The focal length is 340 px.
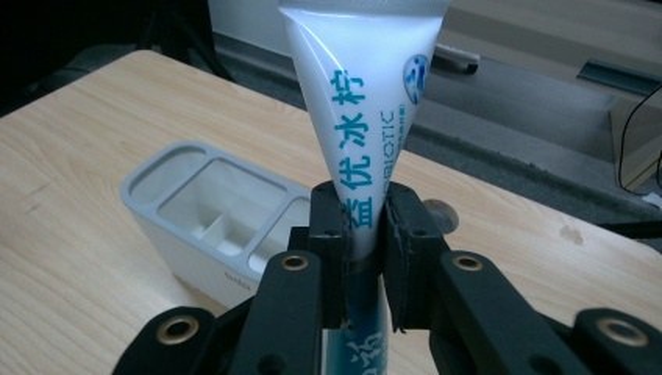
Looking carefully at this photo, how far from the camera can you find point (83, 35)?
1.314 m

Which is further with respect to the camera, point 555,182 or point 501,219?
point 555,182

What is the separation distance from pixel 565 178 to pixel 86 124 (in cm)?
150.7

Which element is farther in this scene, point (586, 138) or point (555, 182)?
point (586, 138)

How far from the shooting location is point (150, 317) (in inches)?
11.66

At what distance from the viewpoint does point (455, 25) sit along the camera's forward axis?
1.197 metres

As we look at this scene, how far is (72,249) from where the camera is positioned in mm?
334

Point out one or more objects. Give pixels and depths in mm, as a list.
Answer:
- white tube (367, 94): 78 mm
- holder (211, 214): 309 mm

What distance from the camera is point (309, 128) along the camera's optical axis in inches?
18.61

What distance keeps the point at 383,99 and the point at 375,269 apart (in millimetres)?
46

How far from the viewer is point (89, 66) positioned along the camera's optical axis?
151.1 cm

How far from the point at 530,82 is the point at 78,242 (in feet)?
6.564

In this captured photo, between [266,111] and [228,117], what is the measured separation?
0.053m

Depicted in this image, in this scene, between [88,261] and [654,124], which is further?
[654,124]

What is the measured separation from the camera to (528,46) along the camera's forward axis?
113.7 centimetres

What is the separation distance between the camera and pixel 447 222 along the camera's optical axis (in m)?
0.391

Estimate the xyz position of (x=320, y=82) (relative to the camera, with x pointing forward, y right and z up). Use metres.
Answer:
(0.078, -0.002, 0.024)

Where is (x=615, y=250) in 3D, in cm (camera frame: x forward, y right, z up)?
(37.9, 32.1, -7.2)
